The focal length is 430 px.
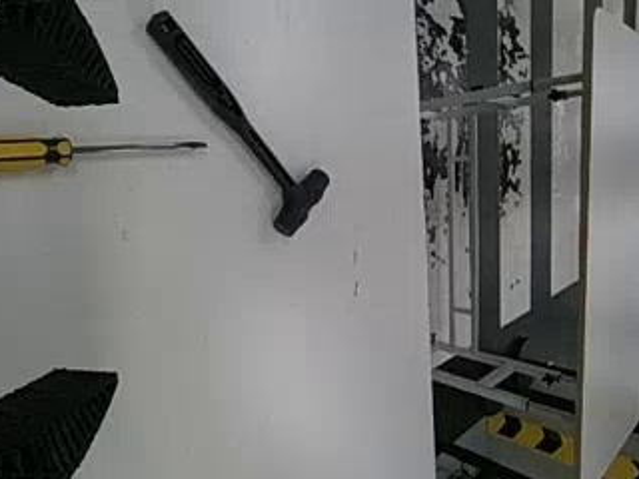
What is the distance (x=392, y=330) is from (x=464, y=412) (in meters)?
2.020

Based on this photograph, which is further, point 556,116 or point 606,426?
point 556,116

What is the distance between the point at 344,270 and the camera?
474mm

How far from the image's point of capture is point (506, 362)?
1724 millimetres

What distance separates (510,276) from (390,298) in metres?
2.244

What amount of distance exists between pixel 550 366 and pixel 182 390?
2.860m

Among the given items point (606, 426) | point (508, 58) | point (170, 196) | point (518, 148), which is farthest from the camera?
point (518, 148)

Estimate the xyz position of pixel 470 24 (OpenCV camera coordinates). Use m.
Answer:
(0.700, -1.007, 2.078)

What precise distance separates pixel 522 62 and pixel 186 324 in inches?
105.80

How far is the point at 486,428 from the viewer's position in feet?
8.111

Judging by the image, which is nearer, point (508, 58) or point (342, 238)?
point (342, 238)

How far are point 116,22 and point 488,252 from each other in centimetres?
230.0

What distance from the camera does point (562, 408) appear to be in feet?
7.183

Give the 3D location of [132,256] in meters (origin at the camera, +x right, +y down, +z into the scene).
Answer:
(-0.139, 0.013, 0.311)

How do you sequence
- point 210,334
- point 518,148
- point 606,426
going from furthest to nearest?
1. point 518,148
2. point 606,426
3. point 210,334

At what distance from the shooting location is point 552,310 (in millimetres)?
3049

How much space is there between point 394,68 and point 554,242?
2904mm

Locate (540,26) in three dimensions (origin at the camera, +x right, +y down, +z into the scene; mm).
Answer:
(1282, -1247, 2629)

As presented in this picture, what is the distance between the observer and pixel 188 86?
333 mm

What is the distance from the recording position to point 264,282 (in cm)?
39.8

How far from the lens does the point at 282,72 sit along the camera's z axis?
0.398 m

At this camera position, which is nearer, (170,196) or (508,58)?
(170,196)

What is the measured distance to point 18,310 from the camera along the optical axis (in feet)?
0.857
